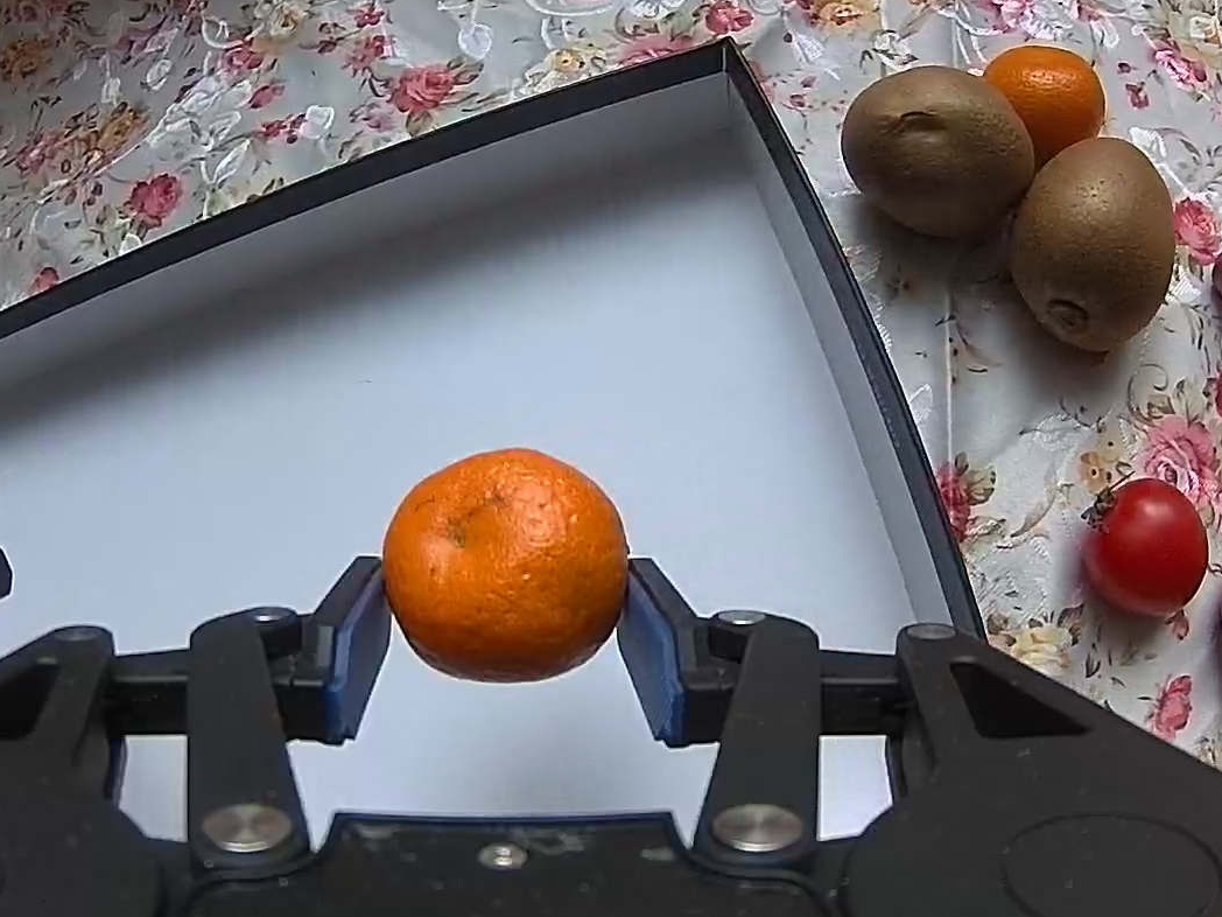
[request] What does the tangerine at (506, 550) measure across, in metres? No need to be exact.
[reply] 0.03m
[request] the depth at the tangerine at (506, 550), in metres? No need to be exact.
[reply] 0.11m
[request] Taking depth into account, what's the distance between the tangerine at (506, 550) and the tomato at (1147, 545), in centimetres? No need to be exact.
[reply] 16cm
